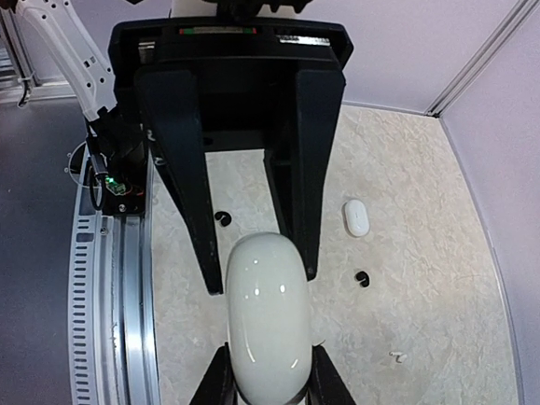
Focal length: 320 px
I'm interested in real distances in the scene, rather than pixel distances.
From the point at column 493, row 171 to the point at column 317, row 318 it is 21.9 in.
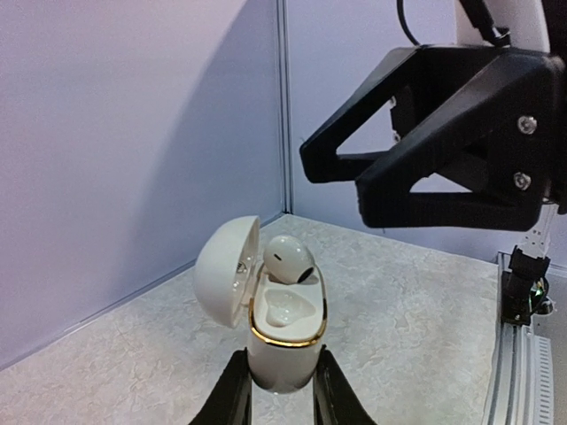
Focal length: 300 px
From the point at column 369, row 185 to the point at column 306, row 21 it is 37.9 in.
